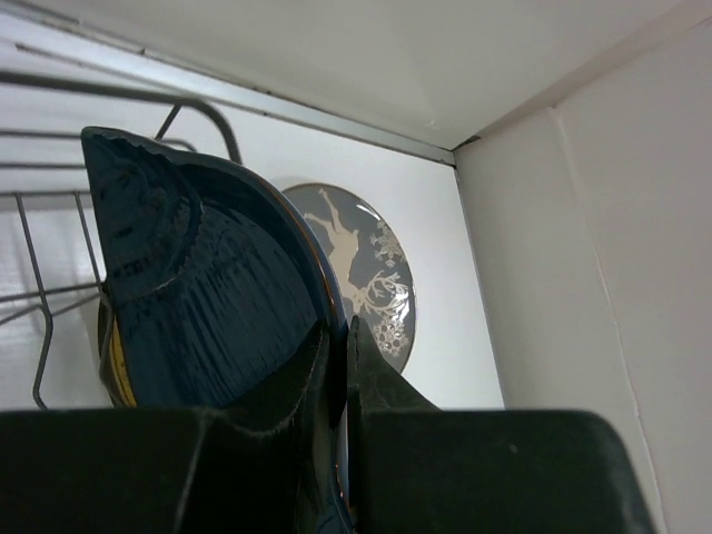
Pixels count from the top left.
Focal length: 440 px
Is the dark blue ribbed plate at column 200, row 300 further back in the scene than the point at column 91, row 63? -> no
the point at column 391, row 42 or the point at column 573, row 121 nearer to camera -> Going with the point at column 391, row 42.
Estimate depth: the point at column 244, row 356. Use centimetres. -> About 16.8 centimetres.
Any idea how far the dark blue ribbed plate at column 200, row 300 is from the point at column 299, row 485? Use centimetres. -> It comes to 13.1 centimetres.
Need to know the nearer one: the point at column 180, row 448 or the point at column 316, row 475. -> The point at column 180, row 448 is closer.
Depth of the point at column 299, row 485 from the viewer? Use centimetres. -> Around 5.9 centimetres.
